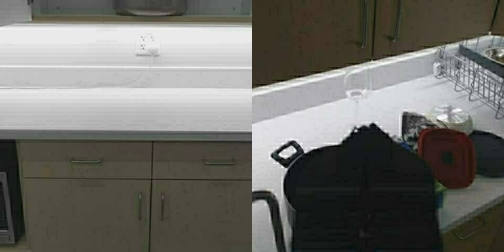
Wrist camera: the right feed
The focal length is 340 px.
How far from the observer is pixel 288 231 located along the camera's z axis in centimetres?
69.4

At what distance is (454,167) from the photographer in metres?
0.860

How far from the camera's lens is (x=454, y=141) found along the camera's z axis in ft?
2.911

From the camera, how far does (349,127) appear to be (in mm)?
964

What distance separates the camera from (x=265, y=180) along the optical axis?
0.792m
